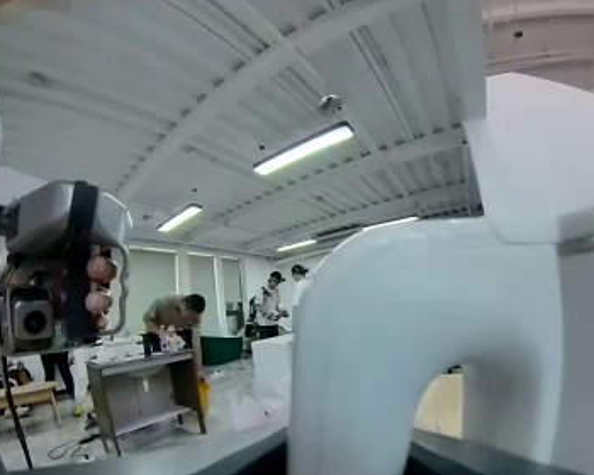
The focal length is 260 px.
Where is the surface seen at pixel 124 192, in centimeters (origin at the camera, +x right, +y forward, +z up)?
(-234.2, 333.0, 68.8)

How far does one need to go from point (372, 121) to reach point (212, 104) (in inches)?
62.93

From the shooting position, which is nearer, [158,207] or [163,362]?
[163,362]

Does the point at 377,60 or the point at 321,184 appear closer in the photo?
the point at 377,60

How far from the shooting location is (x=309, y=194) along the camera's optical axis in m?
4.019

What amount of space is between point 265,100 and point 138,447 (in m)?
3.297

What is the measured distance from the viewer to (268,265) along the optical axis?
606.4 cm

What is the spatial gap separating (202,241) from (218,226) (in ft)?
2.949

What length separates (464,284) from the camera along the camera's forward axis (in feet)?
0.225

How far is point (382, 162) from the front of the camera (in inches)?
127.78

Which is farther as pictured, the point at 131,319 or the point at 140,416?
the point at 131,319

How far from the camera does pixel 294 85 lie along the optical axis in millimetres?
2240

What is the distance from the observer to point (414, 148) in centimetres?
297.6

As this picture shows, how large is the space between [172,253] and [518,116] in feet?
20.619

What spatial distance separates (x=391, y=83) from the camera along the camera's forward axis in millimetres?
2188

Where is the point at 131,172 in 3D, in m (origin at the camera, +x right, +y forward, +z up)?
(-2.123, 3.162, 0.903)

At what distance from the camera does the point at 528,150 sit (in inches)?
81.63
